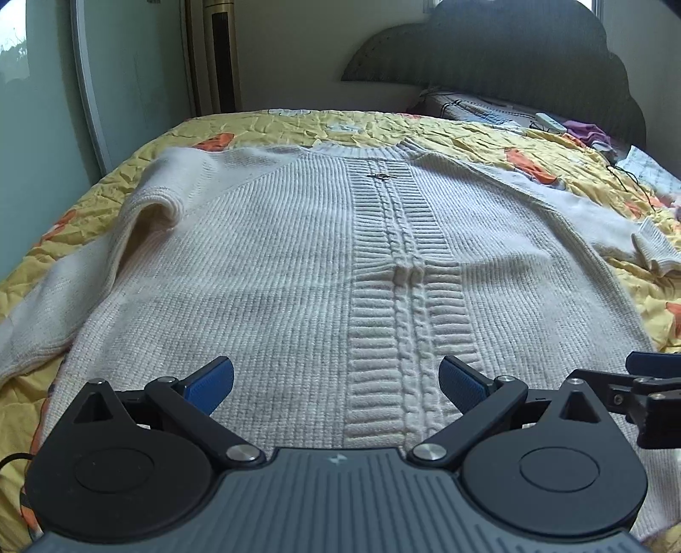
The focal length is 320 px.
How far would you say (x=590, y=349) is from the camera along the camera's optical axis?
0.19m

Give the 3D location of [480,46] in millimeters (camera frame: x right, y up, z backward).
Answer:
(699, 1149, -1110)

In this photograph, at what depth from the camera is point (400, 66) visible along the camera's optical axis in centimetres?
123.2

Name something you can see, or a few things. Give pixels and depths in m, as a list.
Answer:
- sweater [273,271]: 0.251 m

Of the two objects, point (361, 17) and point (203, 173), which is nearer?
point (203, 173)

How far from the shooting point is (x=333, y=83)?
1.30 metres

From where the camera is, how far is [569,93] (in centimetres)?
118.4

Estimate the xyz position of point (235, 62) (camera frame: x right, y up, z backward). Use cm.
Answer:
(-43.1, 93.7, -106.6)

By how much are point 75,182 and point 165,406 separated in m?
0.97

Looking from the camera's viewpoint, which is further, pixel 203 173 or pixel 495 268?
pixel 203 173

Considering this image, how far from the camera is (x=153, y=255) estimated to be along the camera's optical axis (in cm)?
26.0

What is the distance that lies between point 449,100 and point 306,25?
2.432 ft

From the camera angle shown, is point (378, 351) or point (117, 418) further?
point (378, 351)

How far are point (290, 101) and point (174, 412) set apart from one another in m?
1.58

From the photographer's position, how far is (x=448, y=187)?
1.257 feet

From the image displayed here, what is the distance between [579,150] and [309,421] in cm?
98.5

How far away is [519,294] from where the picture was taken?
0.768 feet

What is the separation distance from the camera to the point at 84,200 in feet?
1.20
